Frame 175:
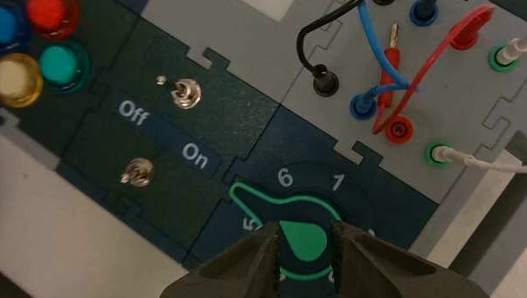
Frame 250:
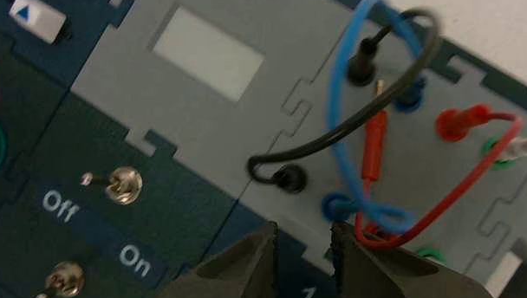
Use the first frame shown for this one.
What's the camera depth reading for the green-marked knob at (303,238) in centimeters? Roughly 17.6 cm.
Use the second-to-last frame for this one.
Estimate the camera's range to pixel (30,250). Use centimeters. 33.7 cm or so.
